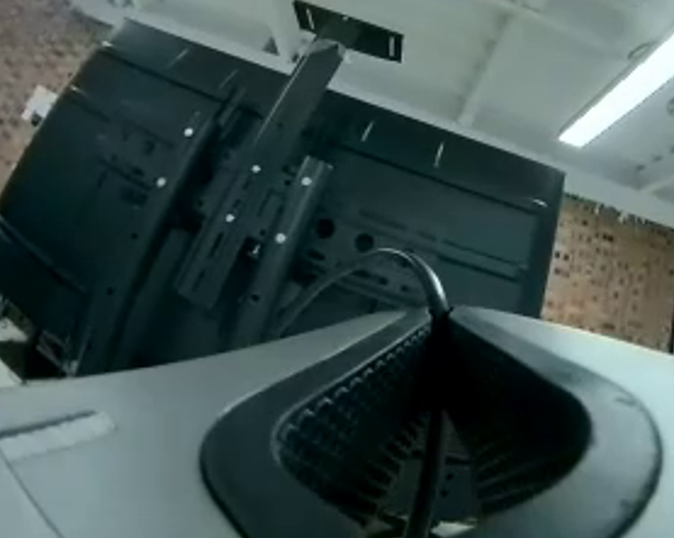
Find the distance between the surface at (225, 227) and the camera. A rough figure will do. 60 centimetres
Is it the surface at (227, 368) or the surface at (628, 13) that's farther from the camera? The surface at (628, 13)
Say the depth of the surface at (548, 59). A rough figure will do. 154 centimetres
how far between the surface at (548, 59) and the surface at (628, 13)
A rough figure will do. 53 centimetres
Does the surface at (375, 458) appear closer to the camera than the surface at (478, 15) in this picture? Yep
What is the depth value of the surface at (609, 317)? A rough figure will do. 249 centimetres
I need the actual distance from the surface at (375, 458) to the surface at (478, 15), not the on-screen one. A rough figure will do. 216 centimetres
